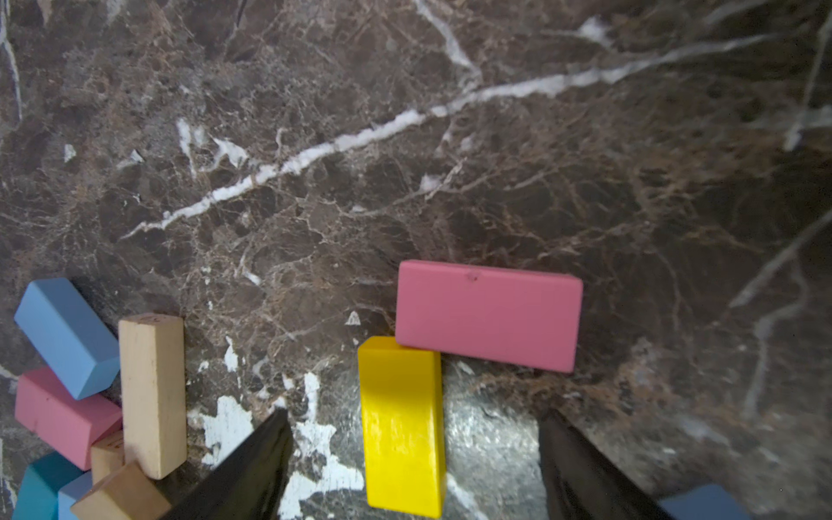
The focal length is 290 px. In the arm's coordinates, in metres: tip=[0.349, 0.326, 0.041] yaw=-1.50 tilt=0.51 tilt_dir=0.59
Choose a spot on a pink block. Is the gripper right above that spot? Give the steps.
Pink block: pixel (489, 315)
Where the gripper would land: (423, 408)
Offset right in the picture ≈ 0.022 m
Offset up in the picture ≈ 0.033 m
Picture right, in the arm's axes = (cos(yaw), sin(yaw)) = (cos(-1.50), sin(-1.50)) = (0.071, -0.997)
Picture up, in the arm's axes = (-sin(yaw), cos(yaw)) = (0.997, 0.071)
Move = offset right × picture right + offset up × picture up = 0.022 × (0.071, -0.997) + 0.033 × (0.997, 0.071) = (0.034, -0.020) m
Target = tip + move = (0.349, 0.326) + (0.034, -0.020) = (0.383, 0.306) m
Distance to move = √(0.034² + (-0.020)²) = 0.039 m
Lined up (within 0.02 m)? 0.039 ≥ 0.02, so no
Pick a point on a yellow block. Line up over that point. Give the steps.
Yellow block: pixel (403, 428)
Where the gripper would land: (423, 408)
Offset right in the picture ≈ -0.008 m
Offset up in the picture ≈ -0.009 m
Picture right, in the arm's axes = (cos(yaw), sin(yaw)) = (cos(-1.50), sin(-1.50)) = (0.071, -0.997)
Picture up, in the arm's axes = (-sin(yaw), cos(yaw)) = (0.997, 0.071)
Move = offset right × picture right + offset up × picture up = -0.008 × (0.071, -0.997) + (-0.009) × (0.997, 0.071) = (-0.010, 0.007) m
Target = tip + move = (0.349, 0.326) + (-0.010, 0.007) = (0.339, 0.333) m
Distance to move = √((-0.010)² + 0.007²) = 0.012 m
Lined up before moving (within 0.02 m)? 0.012 < 0.02, so yes
